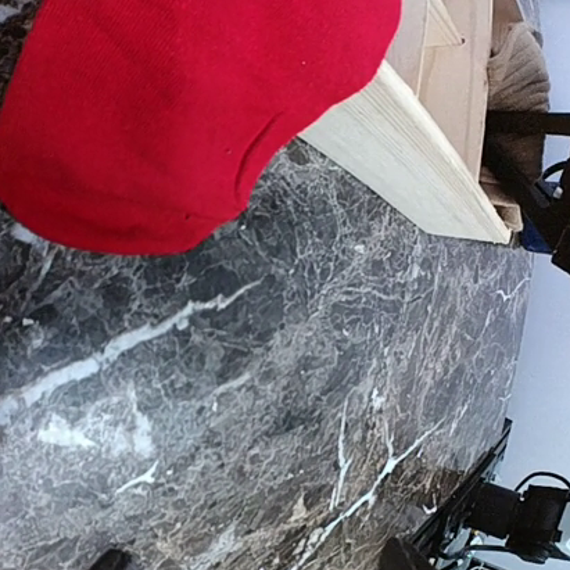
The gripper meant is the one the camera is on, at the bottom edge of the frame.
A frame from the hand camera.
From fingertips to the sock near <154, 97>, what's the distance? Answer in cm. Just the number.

9.8

